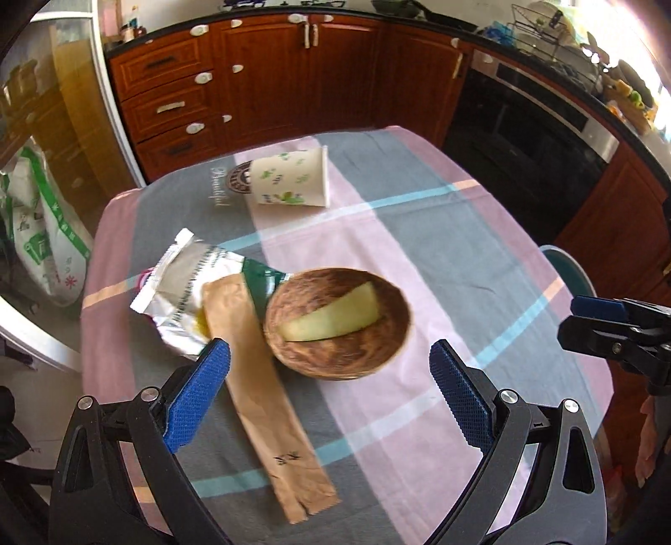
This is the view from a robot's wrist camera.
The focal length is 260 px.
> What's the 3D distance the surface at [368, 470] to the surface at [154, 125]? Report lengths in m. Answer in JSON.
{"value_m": 1.233}
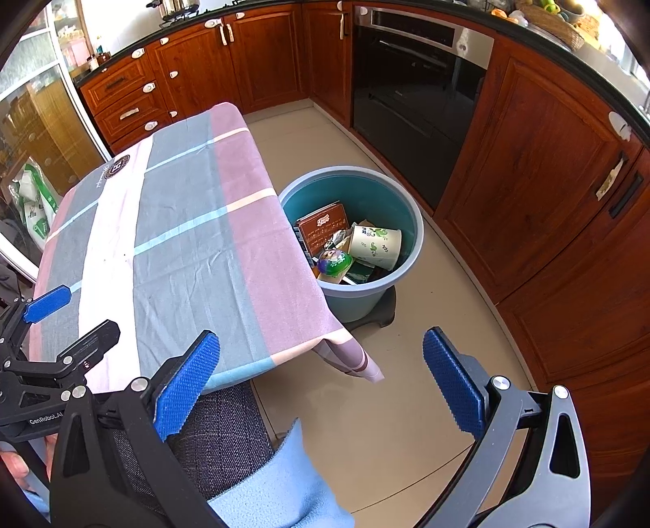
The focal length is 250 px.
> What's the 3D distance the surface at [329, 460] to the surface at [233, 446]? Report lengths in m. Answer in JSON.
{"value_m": 0.490}
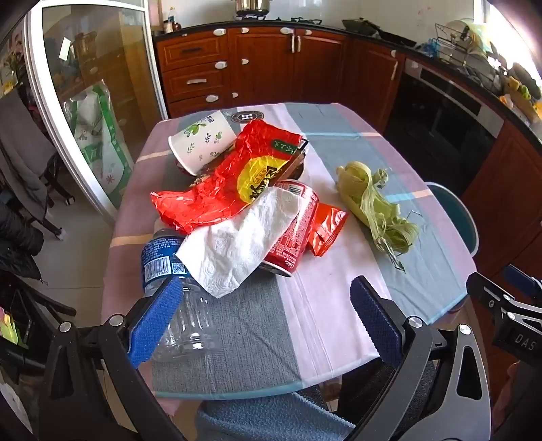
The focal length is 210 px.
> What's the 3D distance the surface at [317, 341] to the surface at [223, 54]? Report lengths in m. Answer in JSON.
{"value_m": 1.351}
